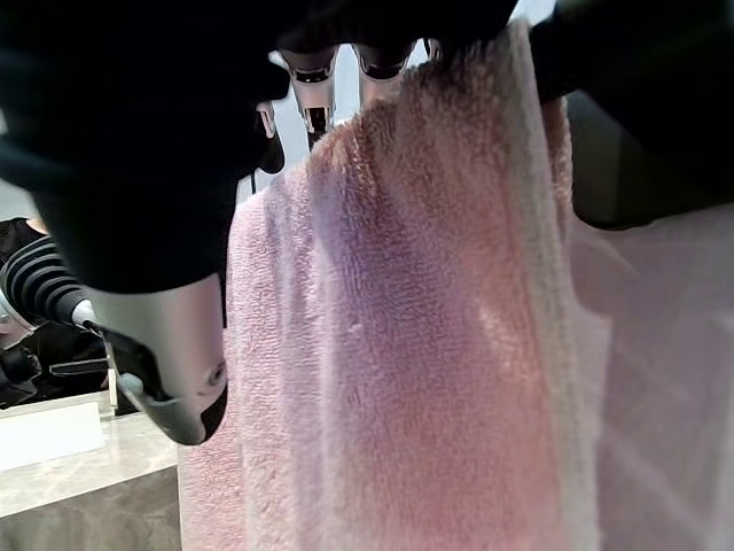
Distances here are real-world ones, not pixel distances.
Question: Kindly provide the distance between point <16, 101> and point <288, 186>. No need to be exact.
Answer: 9 centimeters.

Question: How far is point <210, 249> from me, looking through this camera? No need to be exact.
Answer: 6 centimeters.

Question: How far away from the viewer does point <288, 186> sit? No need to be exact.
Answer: 13 centimeters.

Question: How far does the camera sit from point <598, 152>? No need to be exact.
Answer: 17 centimeters.

